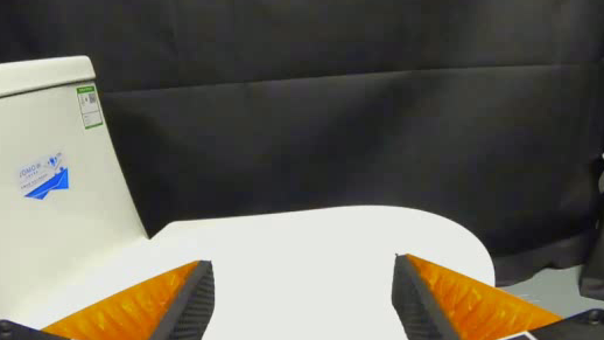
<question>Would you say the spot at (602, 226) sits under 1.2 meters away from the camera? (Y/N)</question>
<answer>Y</answer>
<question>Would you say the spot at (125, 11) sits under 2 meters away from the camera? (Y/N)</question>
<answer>Y</answer>
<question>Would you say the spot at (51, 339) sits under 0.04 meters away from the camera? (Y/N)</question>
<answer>N</answer>
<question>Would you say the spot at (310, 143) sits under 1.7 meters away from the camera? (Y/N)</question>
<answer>Y</answer>
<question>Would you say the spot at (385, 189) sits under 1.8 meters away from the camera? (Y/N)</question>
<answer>Y</answer>
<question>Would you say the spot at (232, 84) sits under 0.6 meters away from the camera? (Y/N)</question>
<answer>N</answer>
